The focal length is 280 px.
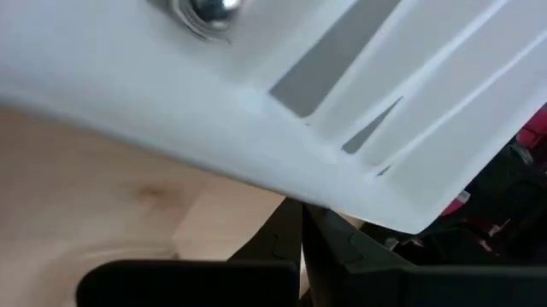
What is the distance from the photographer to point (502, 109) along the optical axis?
16.8cm

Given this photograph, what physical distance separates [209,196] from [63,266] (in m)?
0.060

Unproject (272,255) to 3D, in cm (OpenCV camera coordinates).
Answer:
(-0.1, 2.1, 5.9)

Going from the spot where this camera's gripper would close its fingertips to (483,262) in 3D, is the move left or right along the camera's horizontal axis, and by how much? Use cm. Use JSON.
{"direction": "right", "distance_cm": 40.6}

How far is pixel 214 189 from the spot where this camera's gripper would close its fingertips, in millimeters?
42

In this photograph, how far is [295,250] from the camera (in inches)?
2.47

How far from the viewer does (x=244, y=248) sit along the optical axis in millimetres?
63

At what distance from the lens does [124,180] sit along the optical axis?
0.324 feet

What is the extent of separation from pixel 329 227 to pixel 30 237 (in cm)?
9.7

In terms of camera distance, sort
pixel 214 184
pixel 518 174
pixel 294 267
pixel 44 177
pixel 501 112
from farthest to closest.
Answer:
pixel 518 174 → pixel 501 112 → pixel 214 184 → pixel 44 177 → pixel 294 267

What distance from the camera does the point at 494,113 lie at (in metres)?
0.169

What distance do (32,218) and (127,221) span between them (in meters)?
0.029

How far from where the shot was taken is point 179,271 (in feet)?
0.112

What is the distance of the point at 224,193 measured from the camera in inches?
5.18

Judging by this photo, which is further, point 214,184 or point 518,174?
point 518,174

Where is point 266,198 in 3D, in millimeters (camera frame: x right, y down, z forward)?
(-5, 23, 153)

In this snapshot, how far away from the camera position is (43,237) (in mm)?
93

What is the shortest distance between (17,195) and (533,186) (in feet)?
1.070

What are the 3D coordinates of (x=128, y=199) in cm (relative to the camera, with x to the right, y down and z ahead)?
(-5.5, 1.7, 10.4)

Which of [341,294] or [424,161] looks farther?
[424,161]

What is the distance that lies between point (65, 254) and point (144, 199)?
33 millimetres

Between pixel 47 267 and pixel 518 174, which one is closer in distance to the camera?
pixel 47 267

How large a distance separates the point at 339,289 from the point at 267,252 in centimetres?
2.0

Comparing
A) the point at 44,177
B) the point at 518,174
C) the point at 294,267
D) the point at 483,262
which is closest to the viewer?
the point at 294,267

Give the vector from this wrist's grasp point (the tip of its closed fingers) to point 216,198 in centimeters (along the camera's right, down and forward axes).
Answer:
(-3.8, 0.1, 2.1)

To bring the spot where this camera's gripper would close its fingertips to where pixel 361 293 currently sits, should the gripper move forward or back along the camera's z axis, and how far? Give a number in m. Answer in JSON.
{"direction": "back", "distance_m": 0.055}

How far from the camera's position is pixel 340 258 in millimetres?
63
